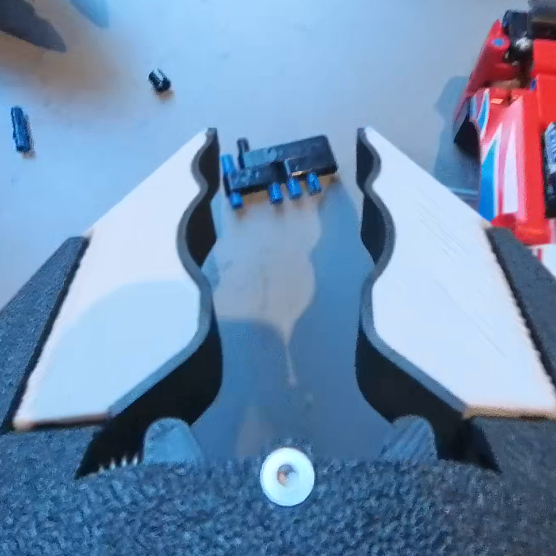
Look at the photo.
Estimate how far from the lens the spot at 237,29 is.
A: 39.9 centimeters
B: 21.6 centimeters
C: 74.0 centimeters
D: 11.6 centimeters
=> B
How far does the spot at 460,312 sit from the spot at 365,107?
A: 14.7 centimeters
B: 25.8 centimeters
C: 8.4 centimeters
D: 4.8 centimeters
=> A
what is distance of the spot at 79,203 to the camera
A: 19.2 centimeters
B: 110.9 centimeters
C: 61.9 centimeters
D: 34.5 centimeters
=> A
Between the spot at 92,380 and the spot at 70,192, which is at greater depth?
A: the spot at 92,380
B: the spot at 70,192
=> B
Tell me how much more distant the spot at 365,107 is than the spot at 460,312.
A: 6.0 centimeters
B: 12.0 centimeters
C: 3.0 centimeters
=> B
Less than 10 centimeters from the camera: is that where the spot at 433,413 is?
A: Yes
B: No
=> A
